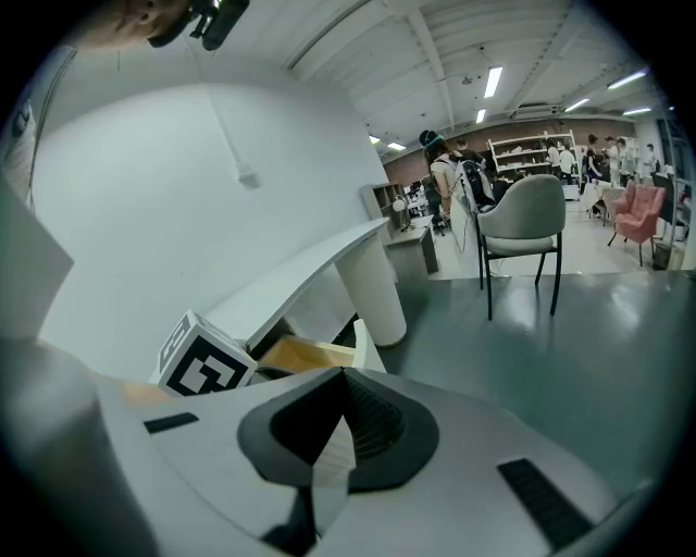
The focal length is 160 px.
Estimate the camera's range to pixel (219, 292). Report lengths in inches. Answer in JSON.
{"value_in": 26.8}
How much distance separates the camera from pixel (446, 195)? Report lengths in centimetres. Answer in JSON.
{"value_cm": 124.5}
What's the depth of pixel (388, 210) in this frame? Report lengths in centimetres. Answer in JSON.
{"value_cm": 166.7}
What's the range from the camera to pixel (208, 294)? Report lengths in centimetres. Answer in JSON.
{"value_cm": 64.2}
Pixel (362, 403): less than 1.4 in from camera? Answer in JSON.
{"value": false}
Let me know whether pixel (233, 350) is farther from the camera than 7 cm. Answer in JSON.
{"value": true}
